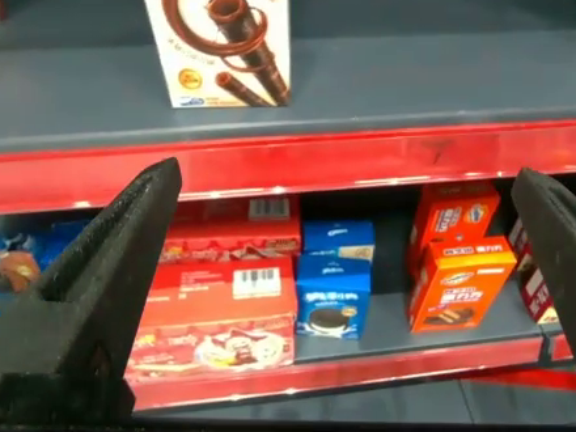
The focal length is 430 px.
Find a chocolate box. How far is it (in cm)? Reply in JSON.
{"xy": [216, 33], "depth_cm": 26.7}
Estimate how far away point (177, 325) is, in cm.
48.5
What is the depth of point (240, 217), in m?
0.579
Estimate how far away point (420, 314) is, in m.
0.608
